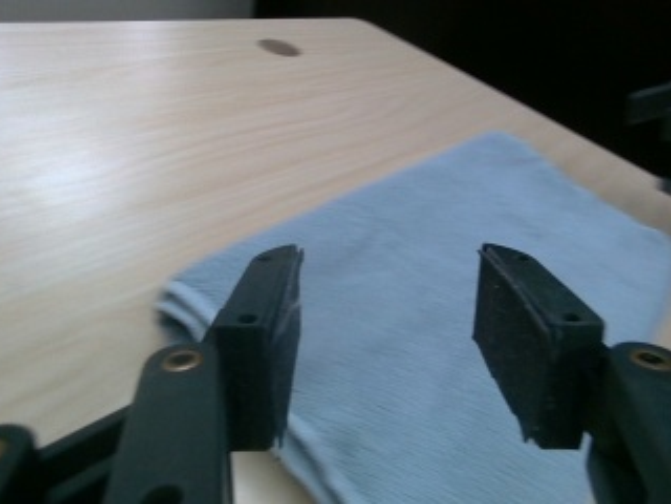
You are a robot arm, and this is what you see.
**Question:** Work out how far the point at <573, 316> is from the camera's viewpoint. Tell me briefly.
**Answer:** The point at <573, 316> is at a depth of 72 mm.

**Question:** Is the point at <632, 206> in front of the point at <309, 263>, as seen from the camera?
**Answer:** nope

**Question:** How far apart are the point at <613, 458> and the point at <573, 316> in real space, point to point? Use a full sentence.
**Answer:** The actual distance between the point at <613, 458> and the point at <573, 316> is close to 21 mm.

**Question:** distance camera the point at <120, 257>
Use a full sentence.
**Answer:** Measured from the camera, the point at <120, 257> is 242 mm away.

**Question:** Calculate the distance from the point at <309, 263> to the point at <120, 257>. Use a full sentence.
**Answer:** distance from the point at <309, 263> to the point at <120, 257> is roughly 103 mm

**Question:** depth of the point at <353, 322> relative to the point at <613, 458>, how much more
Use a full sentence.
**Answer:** The distance from the camera to the point at <353, 322> minus the distance to the point at <613, 458> comes out to 186 mm.

